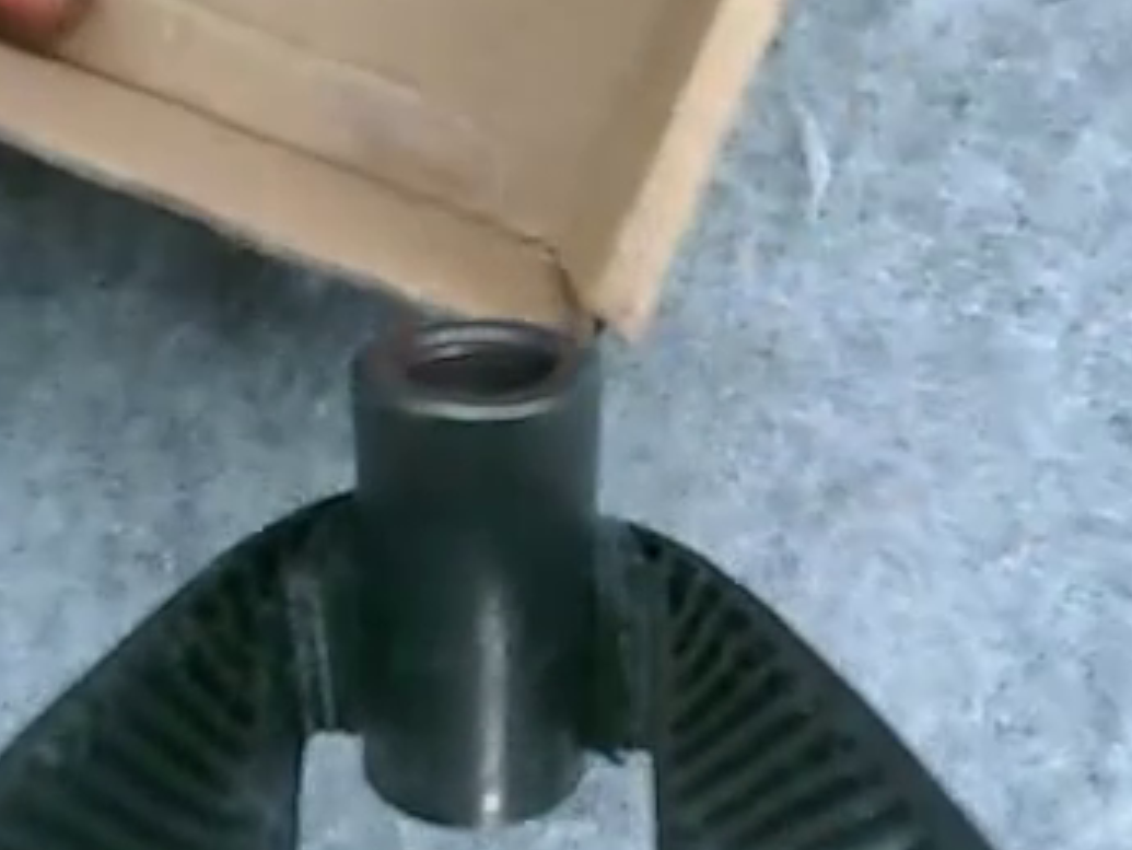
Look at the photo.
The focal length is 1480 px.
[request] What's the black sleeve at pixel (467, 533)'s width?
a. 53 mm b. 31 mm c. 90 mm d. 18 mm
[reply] d
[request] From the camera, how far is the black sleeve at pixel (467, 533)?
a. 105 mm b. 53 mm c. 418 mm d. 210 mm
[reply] a
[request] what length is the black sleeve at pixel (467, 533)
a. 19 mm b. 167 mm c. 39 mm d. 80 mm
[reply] c
